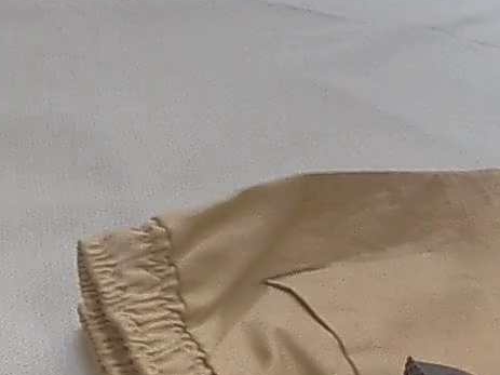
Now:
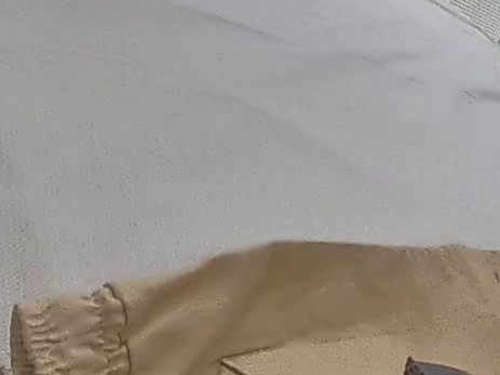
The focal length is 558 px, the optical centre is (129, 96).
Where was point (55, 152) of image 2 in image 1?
[155, 152]
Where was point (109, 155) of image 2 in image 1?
[204, 149]
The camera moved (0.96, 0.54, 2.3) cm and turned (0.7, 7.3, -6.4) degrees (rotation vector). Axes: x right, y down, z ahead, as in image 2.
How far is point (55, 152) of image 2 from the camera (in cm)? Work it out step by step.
Match in image 1: (155, 152)
Lens distortion: small
Corrected for the turn = (155, 152) rotated by (-0.7, -7.3, 6.4) degrees = (77, 158)
Disparity in x = 77 - 55 = 22 px
Pixels from centre = 77 - 129 = -52 px
Depth = (focal length * move right - pixels from centre * move ahead) / disparity = (558 * 0.96 - (-52) * 2.3) / 22 = (535.68 - (-119.6)) / 22 = 655.28 / 22 = 29.8 cm
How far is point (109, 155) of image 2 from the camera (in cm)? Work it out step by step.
Match in image 1: (204, 149)
Lens distortion: small
Corrected for the turn = (204, 149) rotated by (-0.7, -7.3, 6.4) degrees = (126, 159)
Disparity in x = 126 - 109 = 17 px
Pixels from centre = 126 - 129 = -3 px
Depth = (focal length * move right - pixels from centre * move ahead) / disparity = (558 * 0.96 - (-3) * 2.3) / 17 = (535.68 - (-6.9)) / 17 = 542.58 / 17 = 31.9 cm
